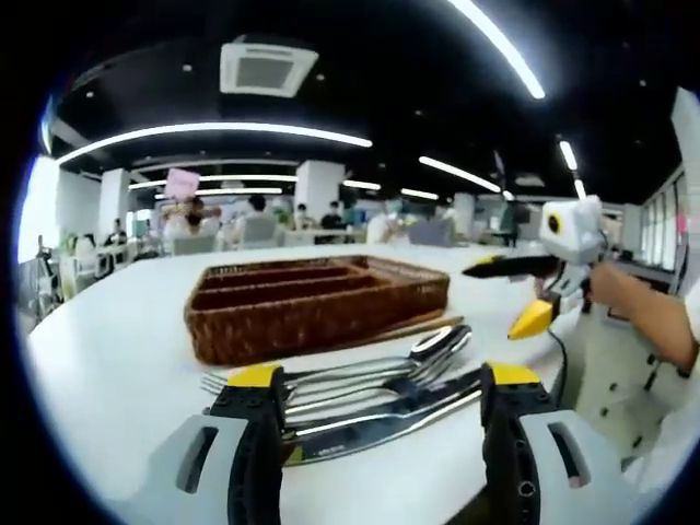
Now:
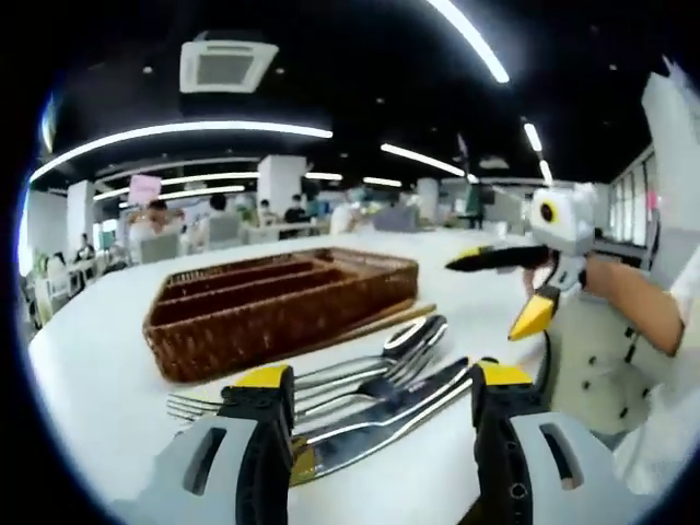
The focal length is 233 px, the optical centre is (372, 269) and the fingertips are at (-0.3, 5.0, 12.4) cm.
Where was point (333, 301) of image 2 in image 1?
[366, 305]
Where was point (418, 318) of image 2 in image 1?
[445, 327]
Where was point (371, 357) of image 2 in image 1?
[398, 357]
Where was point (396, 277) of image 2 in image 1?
[428, 287]
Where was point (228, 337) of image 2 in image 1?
[265, 328]
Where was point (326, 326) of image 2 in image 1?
[359, 327]
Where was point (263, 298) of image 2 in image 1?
[302, 295]
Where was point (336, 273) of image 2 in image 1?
[370, 280]
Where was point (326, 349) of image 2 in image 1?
[357, 348]
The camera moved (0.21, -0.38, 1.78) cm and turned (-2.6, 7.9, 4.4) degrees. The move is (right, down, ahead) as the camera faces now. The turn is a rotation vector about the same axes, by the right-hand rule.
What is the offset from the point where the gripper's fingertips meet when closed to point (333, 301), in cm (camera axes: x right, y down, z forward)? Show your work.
In image 1: (366, 305)
Lens distortion: small
With the camera's turn undone = (366, 305) rotated by (2.6, -7.9, -4.4) degrees = (336, 296)
Disparity in y = 296 - 301 = -5 px, too small to triangulate
Estimated depth ≈ 23.2 cm
Right of the camera = (x - centre x) × depth / focal length = (333 - 372) × 23.2 / 233 = -3.9 cm
Down from the camera = (y - centre y) × depth / focal length = (301 - 269) × 23.2 / 233 = 3.2 cm
Offset = (right, down, depth) - fingertips = (-3.9, 3.2, 23.2) - (-0.3, 5.0, 12.4) = (-3.6, -1.8, 10.8) cm
Between the fingers? no
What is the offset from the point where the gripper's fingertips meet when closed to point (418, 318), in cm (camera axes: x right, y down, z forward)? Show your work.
In image 1: (445, 327)
Lens distortion: small
With the camera's turn undone = (445, 327) rotated by (2.6, -7.9, -4.4) degrees = (414, 310)
Disparity in y = 310 - 318 = -8 px, too small to triangulate
Estimated depth ≈ 26.8 cm
Right of the camera ≈ 5.4 cm
Down from the camera ≈ 5.8 cm
Offset = (right, down, depth) - fingertips = (5.4, 5.8, 26.8) - (-0.3, 5.0, 12.4) = (5.7, 0.8, 14.4) cm
Between the fingers? no
